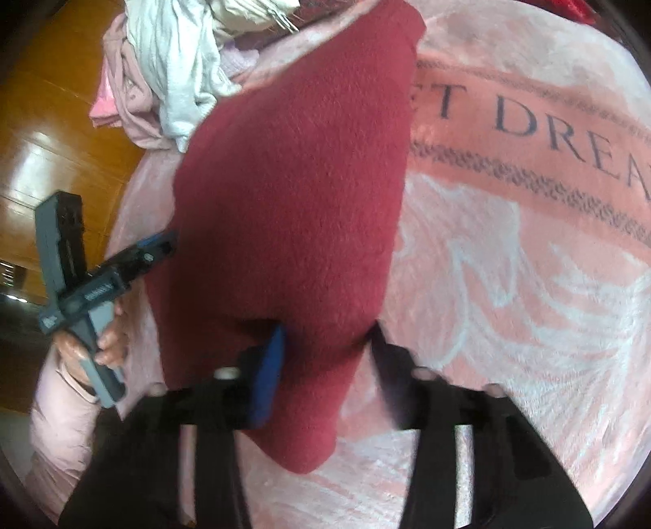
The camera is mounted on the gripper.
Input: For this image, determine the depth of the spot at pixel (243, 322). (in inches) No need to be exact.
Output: It's 5 inches away.
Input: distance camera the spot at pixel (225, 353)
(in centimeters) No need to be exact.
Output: Around 14 centimeters.
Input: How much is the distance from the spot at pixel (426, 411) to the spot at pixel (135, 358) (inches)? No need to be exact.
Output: Estimated: 17 inches.
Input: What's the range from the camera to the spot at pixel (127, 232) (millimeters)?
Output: 438 millimeters or so.
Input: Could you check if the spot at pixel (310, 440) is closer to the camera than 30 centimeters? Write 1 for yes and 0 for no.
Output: 1
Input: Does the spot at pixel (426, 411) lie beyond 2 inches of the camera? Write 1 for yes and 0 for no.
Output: 1
